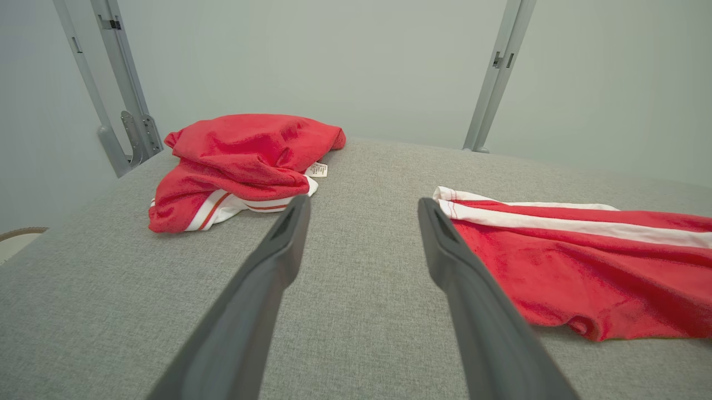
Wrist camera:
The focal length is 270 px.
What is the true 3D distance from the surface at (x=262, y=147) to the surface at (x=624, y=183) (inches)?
21.3 inches

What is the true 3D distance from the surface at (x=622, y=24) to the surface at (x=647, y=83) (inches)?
7.0 inches

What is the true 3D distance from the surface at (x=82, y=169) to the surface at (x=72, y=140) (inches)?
2.9 inches

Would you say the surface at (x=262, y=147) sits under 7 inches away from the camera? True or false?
False

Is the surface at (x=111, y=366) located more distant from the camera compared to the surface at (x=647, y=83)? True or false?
False

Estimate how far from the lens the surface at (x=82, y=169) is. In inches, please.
24.8 inches

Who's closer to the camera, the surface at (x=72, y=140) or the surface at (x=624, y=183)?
The surface at (x=624, y=183)

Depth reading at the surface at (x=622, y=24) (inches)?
23.1 inches

